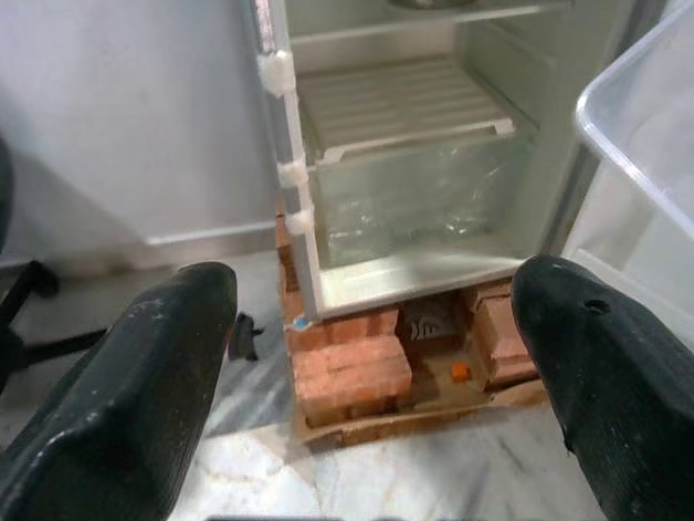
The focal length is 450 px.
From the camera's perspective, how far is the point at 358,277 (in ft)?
2.568

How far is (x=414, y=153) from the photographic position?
2.155 ft

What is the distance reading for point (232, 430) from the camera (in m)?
0.849

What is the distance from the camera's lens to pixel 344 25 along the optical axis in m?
0.523

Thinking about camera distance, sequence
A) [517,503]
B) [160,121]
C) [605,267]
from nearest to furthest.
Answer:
[605,267] → [517,503] → [160,121]

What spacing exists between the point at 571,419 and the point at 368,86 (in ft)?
2.430

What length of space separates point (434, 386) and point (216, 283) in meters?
0.850

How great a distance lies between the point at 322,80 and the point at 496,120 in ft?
1.009

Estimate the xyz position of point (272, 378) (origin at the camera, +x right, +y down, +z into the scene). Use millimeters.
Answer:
(-153, 242, 918)

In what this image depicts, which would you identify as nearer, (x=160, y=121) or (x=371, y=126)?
(x=371, y=126)

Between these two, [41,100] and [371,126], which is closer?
[371,126]

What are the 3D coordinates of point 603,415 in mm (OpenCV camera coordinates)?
(40, 24, 70)

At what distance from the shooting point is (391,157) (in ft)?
2.148

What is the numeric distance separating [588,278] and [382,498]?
0.785m

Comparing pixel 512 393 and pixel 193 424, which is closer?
pixel 193 424

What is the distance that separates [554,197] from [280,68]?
1.468 feet

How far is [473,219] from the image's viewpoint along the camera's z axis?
81.5cm

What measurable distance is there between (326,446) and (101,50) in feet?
2.728

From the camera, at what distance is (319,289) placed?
0.705 meters

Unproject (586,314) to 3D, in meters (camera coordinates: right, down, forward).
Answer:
(0.039, 0.009, 0.073)

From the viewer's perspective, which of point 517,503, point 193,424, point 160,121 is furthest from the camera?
point 160,121

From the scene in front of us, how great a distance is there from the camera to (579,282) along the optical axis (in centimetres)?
8.2

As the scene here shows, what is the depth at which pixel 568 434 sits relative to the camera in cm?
8.1
